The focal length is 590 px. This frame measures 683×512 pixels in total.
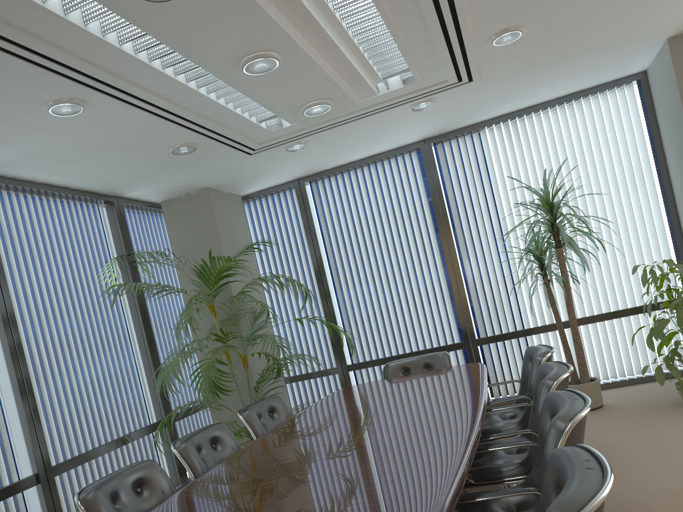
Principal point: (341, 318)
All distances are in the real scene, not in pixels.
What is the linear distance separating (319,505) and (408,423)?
3.69 ft

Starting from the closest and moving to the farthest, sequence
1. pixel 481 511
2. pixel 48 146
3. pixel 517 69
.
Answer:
pixel 481 511
pixel 48 146
pixel 517 69

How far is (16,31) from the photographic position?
8.86 ft

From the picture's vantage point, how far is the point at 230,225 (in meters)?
6.61

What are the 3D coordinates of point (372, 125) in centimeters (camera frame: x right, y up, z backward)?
(29, 180, -548)

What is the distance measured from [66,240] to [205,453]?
8.34 feet

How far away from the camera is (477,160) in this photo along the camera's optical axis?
644cm

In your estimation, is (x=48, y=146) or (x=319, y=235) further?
(x=319, y=235)

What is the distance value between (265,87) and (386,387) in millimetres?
2397

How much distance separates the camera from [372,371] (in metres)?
6.91

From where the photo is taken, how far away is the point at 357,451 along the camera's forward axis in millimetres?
2862

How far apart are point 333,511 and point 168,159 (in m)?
3.90

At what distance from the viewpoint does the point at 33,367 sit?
463cm

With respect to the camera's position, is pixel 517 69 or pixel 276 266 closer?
pixel 517 69

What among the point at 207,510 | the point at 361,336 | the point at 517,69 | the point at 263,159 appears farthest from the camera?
the point at 361,336

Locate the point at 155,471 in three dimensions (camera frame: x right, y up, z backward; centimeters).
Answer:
(-106, -87, -334)

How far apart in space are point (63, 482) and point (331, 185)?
13.8 ft

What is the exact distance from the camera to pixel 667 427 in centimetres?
449

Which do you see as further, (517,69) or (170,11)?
(517,69)

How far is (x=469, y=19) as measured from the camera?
371 cm

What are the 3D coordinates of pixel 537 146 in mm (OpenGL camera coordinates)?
(2063, 1816, -6199)

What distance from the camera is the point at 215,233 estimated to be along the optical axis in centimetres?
631

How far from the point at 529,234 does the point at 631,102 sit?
175cm
